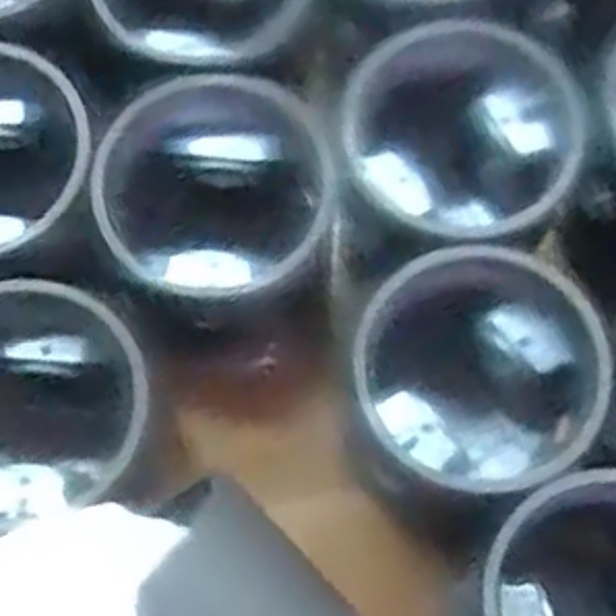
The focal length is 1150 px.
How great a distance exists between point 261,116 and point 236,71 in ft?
0.067

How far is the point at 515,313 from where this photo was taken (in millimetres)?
438

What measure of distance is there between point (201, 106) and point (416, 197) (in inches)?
3.63

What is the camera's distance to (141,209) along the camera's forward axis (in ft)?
1.580

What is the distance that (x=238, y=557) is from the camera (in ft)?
1.131

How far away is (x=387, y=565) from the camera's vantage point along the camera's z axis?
0.490 meters

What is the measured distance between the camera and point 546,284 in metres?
0.431

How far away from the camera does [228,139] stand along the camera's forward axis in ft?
1.524

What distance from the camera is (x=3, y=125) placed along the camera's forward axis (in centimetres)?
47.7

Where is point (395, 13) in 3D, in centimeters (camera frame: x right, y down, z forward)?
(3.5, -11.6, 45.9)

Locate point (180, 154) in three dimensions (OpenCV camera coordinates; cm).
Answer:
(-5.1, -6.2, 46.8)

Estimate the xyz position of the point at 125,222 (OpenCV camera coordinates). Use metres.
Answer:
(-0.076, -0.035, 0.478)

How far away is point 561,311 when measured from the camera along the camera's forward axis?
17.03 inches

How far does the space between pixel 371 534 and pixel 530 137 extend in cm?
18.1

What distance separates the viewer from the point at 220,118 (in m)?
0.461

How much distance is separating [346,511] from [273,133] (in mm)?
167
